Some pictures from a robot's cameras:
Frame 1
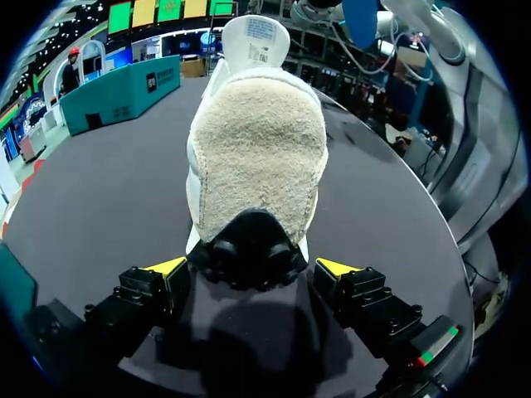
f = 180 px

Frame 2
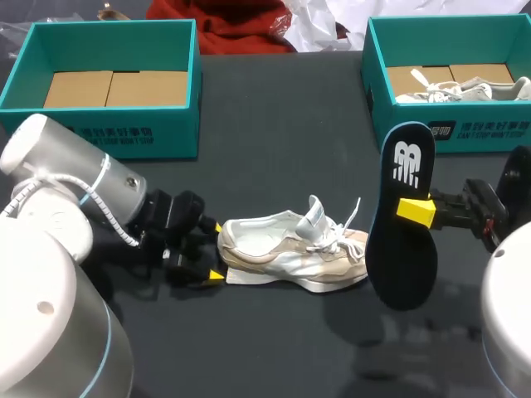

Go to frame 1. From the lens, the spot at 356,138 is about 32.3 cm away.
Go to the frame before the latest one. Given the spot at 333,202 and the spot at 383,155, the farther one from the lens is the spot at 383,155.
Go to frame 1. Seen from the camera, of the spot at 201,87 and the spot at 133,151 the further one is the spot at 201,87.
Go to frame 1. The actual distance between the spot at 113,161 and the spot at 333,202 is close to 31.3 cm.
